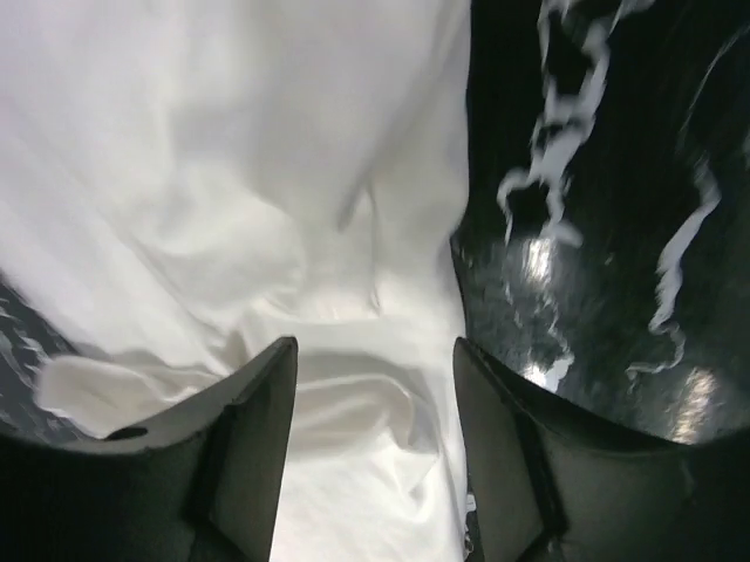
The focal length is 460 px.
How far ahead, along the approach direction, is the white cloth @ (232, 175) from the gripper fingers? No need to be exact.
approximately 0.06 m
how much do we shift the wrist sideways to center the fingers on the white cloth
No need to be exact.
0.05 m to the left
